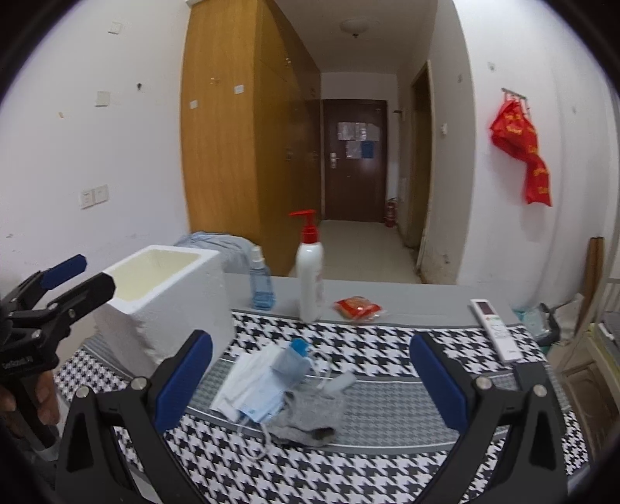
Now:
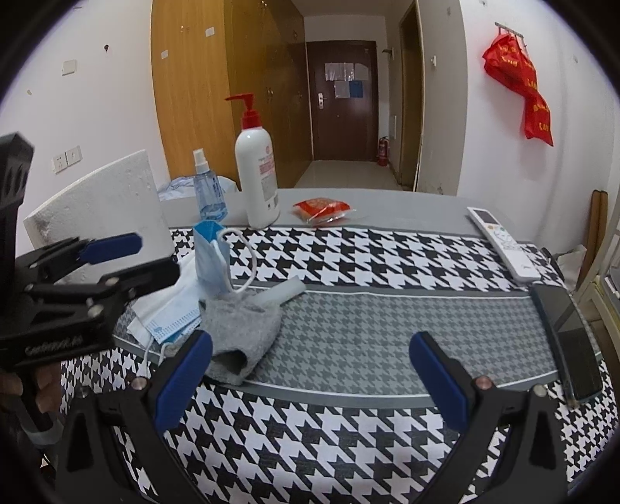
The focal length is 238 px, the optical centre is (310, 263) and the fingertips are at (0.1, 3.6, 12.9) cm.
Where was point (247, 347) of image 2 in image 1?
[335, 425]
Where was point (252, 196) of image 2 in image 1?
[307, 299]
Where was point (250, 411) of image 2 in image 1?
[330, 462]
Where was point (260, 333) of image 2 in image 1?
[338, 415]
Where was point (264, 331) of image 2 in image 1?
[339, 413]
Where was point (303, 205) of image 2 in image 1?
[343, 304]
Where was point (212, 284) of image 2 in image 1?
[286, 376]
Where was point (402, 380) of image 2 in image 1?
[421, 436]
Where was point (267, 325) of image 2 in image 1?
[340, 408]
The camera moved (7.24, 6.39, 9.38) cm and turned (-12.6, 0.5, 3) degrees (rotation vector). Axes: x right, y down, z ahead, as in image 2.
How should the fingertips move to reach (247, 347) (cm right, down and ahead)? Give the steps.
Match in image 1: (335, 425)
Lens distortion: too large to triangulate
Depth: about 14.5 cm
Right of the camera: about -4.1 cm
Down from the camera: about 5.4 cm
From the fingertips = (right, down, depth) - fingertips = (-4.1, 5.4, 14.5) - (0.1, 3.6, 12.9) = (-4.2, 1.8, 1.6) cm
Between the fingers? no
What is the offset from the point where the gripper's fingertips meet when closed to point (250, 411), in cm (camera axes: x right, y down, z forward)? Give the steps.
Match in image 1: (330, 462)
Lens distortion: too large to triangulate
Depth: about 14.2 cm
Right of the camera: about -4.2 cm
Down from the camera: about 10.5 cm
From the fingertips = (right, down, depth) - fingertips = (-4.2, 10.5, 14.2) - (0.1, 3.6, 12.9) = (-4.3, 6.9, 1.3) cm
Between the fingers? no
